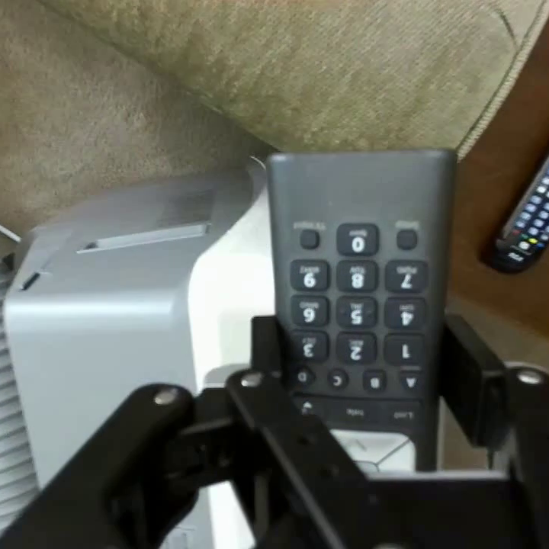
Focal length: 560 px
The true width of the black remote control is 0.045 m.
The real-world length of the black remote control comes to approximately 0.078 m.
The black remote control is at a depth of 0.152 m.
